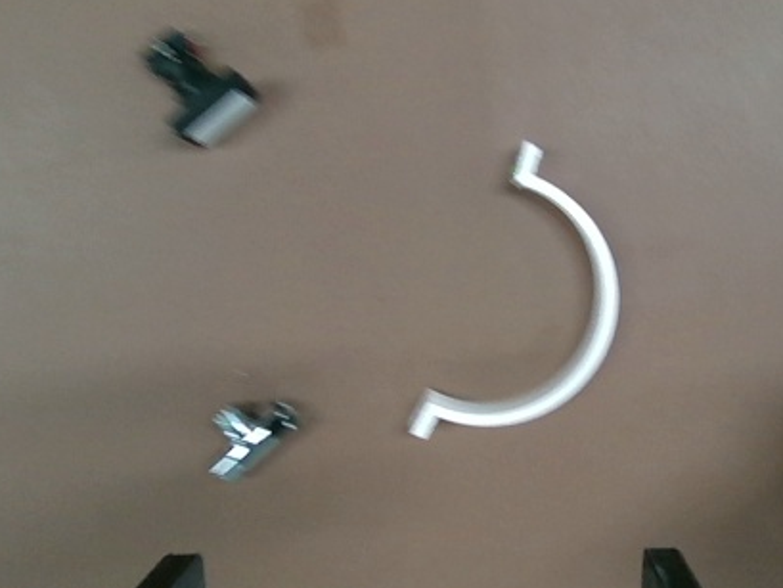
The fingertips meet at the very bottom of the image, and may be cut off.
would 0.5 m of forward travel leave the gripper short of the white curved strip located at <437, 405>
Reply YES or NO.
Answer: NO
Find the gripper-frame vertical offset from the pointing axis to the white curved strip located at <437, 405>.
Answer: down by 0.037 m
